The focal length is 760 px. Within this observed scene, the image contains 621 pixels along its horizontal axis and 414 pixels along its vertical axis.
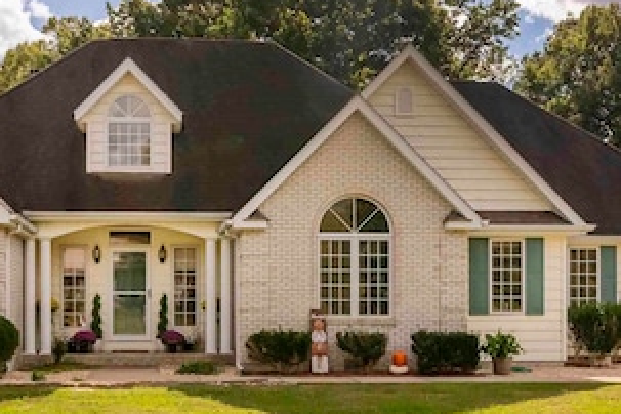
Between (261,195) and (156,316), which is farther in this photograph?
(156,316)

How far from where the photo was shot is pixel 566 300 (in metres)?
18.0

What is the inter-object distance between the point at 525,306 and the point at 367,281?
13.8 feet

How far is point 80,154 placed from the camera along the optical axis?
18.5 meters

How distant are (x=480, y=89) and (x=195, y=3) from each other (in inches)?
658

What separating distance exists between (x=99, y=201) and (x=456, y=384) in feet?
28.9

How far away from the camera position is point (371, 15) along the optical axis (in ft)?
118

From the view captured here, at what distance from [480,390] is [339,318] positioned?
3599 millimetres

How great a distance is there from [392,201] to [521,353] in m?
4.95

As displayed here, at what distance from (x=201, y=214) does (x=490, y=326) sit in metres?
6.99

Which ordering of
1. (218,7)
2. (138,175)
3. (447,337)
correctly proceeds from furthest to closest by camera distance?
(218,7), (138,175), (447,337)

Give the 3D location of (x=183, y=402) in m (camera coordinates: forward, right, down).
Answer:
(10.96, -1.88, 2.89)

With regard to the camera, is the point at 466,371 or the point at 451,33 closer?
the point at 466,371

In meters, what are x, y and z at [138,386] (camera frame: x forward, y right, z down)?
(12.72, -2.96, 3.08)

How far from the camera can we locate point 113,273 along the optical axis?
1830 centimetres

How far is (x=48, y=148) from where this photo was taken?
60.7ft

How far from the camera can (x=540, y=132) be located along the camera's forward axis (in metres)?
22.8

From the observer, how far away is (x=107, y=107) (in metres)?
18.1

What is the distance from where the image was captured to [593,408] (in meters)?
11.0

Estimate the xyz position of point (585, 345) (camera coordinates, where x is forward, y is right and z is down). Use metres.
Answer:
(18.36, 6.42, 3.29)

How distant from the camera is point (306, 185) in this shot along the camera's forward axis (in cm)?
1560

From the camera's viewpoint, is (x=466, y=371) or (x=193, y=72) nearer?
(x=466, y=371)

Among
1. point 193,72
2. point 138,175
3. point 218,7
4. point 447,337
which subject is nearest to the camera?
point 447,337
